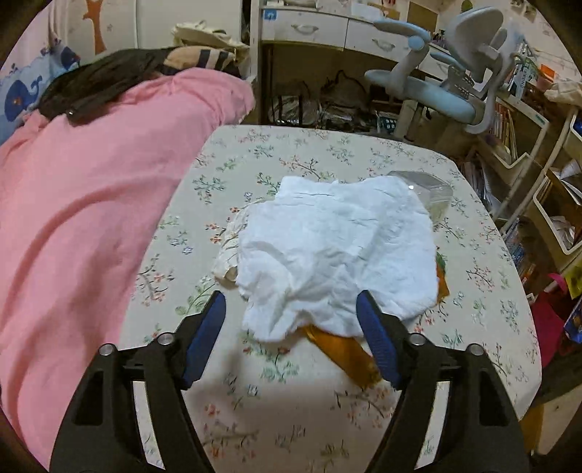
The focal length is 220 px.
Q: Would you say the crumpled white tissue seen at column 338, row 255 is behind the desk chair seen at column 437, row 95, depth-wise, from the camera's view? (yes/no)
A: No
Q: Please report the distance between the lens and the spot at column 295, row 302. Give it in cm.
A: 13.1
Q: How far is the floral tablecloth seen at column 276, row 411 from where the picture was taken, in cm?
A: 12.2
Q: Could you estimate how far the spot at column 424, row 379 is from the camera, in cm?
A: 5.1
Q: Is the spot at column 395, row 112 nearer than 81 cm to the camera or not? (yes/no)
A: No
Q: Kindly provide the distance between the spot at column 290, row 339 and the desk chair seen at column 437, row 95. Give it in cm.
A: 72.5
